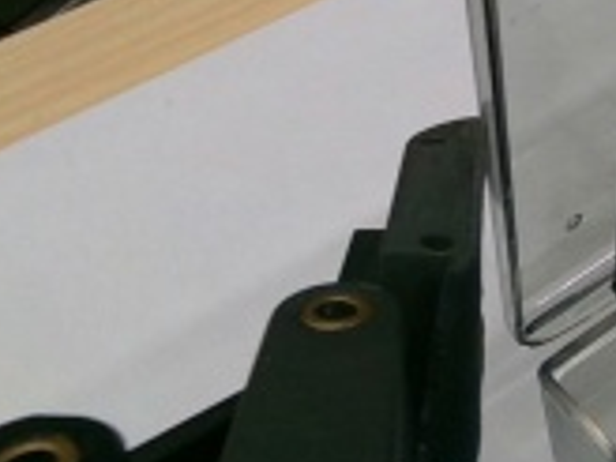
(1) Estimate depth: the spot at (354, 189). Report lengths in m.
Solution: 0.22 metres
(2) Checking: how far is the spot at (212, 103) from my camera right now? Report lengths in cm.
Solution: 26 centimetres
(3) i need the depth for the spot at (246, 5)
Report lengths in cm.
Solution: 33 centimetres
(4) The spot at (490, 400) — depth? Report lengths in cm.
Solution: 17 centimetres
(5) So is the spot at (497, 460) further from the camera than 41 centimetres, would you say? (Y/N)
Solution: N
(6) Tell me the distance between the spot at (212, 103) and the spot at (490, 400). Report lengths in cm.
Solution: 14 centimetres
